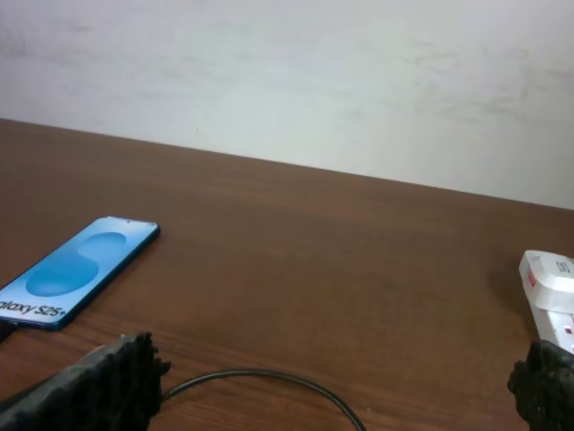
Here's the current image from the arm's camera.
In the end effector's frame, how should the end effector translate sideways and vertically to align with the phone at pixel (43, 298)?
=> Left: 0.25 meters and down: 0.13 meters.
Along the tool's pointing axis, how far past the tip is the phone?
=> 0.19 meters.
